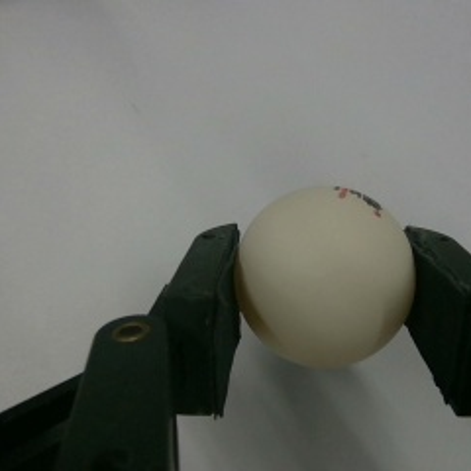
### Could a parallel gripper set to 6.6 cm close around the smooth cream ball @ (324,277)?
Yes

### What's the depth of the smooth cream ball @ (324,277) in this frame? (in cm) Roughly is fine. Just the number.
7

